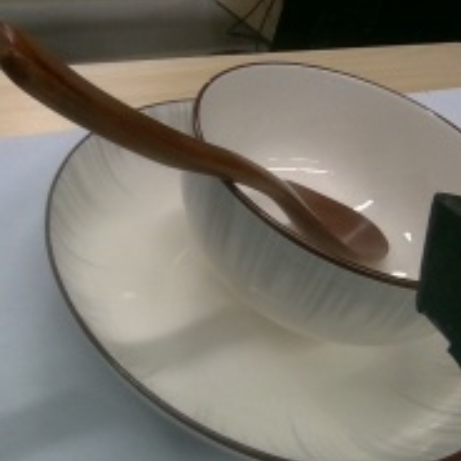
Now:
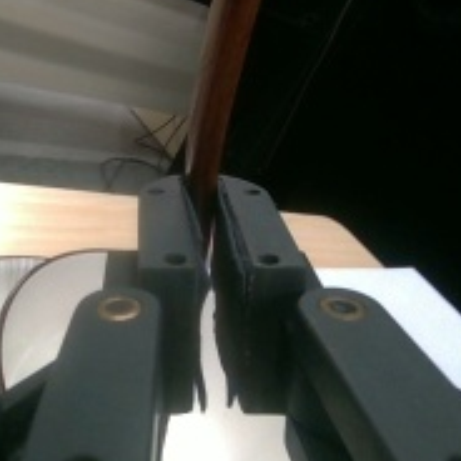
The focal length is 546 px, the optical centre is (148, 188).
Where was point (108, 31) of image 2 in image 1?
out of view
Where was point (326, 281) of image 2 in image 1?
out of view
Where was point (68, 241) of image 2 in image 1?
hidden
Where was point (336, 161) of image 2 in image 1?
out of view
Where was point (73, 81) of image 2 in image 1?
out of view
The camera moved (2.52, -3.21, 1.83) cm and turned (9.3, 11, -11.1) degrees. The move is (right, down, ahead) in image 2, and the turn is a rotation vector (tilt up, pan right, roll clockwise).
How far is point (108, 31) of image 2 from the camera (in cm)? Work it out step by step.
Match in image 1: out of view, so can't triangulate
Estimated depth ≈ 151.8 cm
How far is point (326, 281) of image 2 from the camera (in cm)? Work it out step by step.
Match in image 1: out of view, so can't triangulate
Estimated depth ≈ 43.3 cm
